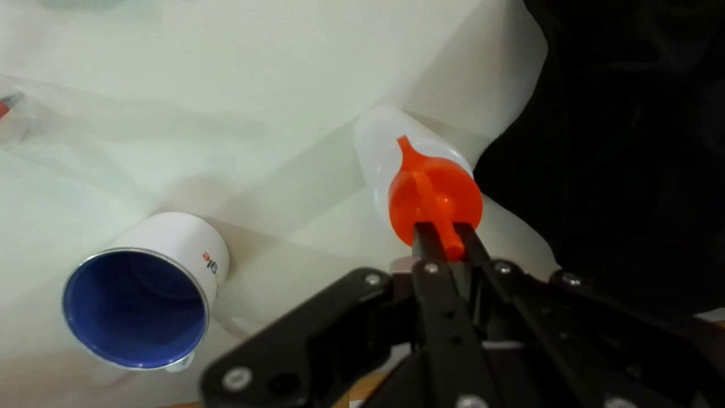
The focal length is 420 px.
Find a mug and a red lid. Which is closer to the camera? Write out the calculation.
Mug: at (142, 288), depth ~ 36.5 cm
Red lid: at (434, 194), depth ~ 17.5 cm
Compare the depths: 17.5 < 36.5
Closer: red lid
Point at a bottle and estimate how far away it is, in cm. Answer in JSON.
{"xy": [416, 170], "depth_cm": 17.8}
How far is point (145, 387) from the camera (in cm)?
41.5
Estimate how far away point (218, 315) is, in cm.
39.6
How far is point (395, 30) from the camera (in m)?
0.33
